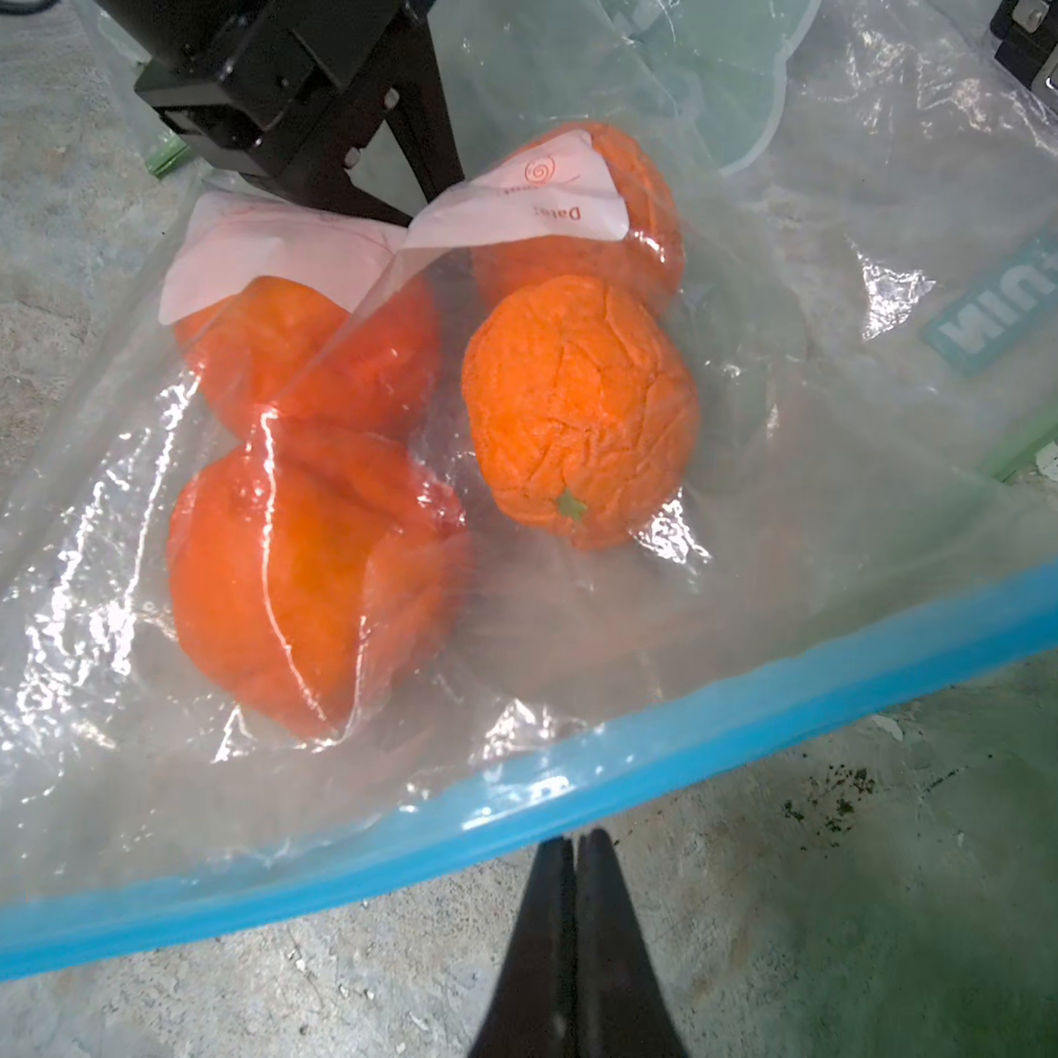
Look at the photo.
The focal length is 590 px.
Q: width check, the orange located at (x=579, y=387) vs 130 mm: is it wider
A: Nope.
